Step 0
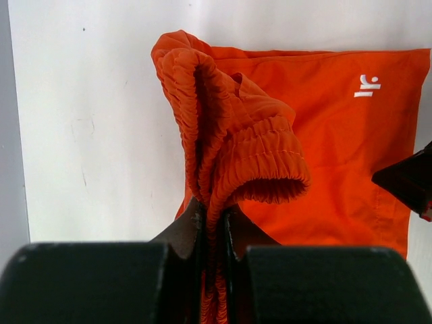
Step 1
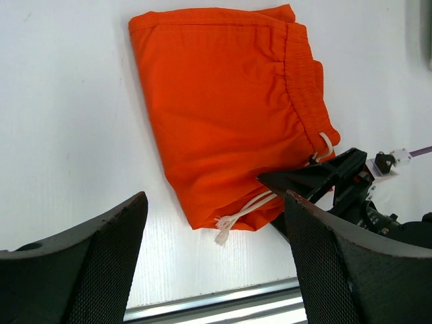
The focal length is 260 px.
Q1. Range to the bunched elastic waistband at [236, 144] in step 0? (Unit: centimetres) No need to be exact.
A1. About 11 cm.

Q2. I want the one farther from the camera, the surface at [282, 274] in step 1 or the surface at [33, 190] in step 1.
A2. My answer is the surface at [282, 274] in step 1.

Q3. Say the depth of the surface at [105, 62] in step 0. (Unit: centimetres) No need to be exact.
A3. 40 cm or so.

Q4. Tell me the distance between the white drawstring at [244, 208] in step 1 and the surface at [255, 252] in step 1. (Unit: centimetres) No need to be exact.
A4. Best guess: 8 cm.

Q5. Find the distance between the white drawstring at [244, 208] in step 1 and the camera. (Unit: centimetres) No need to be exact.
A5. Maybe 37 cm.

